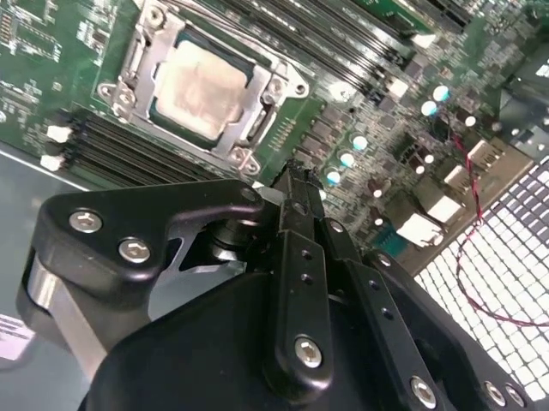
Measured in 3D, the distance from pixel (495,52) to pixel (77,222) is 8.2in.
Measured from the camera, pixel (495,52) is 7.0in away.
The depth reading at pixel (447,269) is 7.5in.
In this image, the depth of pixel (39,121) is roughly 7.9in.
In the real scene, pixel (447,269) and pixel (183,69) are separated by 7.1in, point to point.
